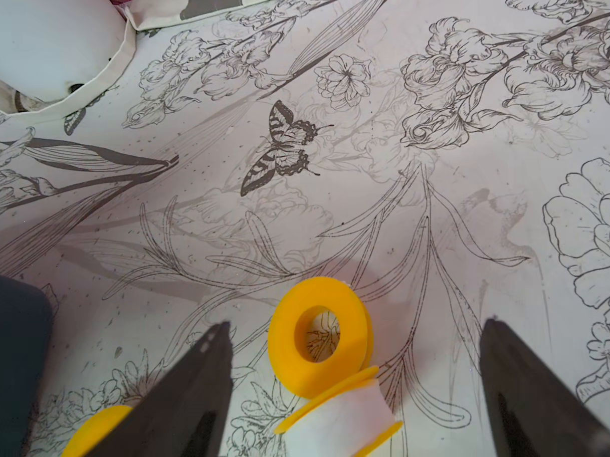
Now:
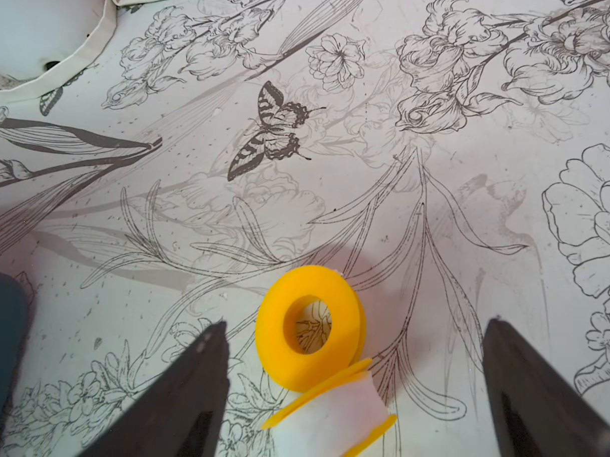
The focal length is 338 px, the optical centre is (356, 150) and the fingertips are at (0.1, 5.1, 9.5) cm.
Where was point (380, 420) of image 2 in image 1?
[387, 425]
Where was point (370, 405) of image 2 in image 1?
[378, 410]
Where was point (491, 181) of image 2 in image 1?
[493, 194]
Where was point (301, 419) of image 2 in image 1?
[311, 422]
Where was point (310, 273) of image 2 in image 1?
[319, 284]
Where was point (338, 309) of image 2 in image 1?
[345, 319]
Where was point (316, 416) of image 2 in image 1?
[326, 419]
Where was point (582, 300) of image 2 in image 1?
[583, 310]
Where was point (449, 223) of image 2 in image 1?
[452, 236]
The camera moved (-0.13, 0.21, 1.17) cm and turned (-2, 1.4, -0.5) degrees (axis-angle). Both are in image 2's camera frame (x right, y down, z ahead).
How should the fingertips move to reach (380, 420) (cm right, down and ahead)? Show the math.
Match in image 1: (387, 425)
Lens distortion: small, but non-square pixels can throw off triangulation
Depth by eye ≈ 14.3 cm
Right of the camera ≈ 1.0 cm
Down from the camera ≈ 10.7 cm
Offset = (right, down, depth) − fingertips = (1.0, 10.7, 14.3) − (0.1, 5.1, 9.5) = (0.9, 5.6, 4.8) cm
Would closing now pinch that exact spot? no
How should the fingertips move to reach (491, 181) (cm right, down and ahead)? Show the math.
Match in image 1: (493, 194)
Lens distortion: small
Corrected for the turn = (493, 194) rotated by (2, -1.4, 0.5) degrees = (483, 183)
Parallax in x = 483 − 491 = -8 px, too small to triangulate
Depth by eye ≈ 23.0 cm
Right of the camera ≈ 9.2 cm
Down from the camera ≈ 1.9 cm
Offset = (right, down, depth) − fingertips = (9.2, 1.9, 23.0) − (0.1, 5.1, 9.5) = (9.1, -3.2, 13.5) cm
Would closing now pinch that exact spot? no
